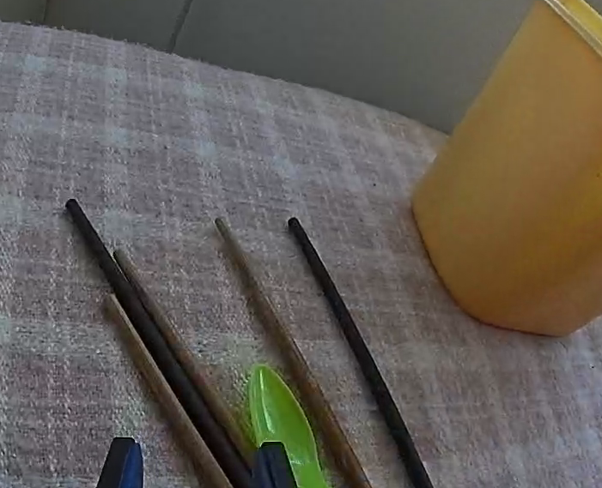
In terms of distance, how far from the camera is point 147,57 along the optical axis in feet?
0.744

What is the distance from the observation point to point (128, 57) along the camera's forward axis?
0.220 meters

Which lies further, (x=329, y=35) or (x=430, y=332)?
(x=329, y=35)

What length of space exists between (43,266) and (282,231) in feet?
0.281

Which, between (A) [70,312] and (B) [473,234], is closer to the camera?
(A) [70,312]

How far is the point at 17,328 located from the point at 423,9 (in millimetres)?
369

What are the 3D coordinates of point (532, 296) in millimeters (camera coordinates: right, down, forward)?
(100, 19, 212)

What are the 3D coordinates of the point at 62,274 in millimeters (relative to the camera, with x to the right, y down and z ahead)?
(-64, 7, 134)

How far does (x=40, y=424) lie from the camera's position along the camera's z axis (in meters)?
0.105

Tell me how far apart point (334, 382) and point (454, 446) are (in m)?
0.050

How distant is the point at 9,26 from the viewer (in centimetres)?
19.8

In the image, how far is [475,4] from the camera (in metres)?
0.364

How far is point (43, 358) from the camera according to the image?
11.6cm

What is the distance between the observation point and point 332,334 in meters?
0.169

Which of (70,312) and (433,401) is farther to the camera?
(433,401)

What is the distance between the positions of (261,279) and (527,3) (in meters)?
0.328

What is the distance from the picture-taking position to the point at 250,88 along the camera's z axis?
24.9cm

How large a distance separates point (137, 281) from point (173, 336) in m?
0.020

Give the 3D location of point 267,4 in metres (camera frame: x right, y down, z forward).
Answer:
(-0.019, -0.196, 0.404)

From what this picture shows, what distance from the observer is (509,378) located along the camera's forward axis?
204 mm

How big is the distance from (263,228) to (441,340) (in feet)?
0.259

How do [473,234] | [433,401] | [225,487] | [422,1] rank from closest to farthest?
1. [225,487]
2. [433,401]
3. [473,234]
4. [422,1]

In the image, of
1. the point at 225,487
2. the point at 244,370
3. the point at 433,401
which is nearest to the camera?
the point at 225,487
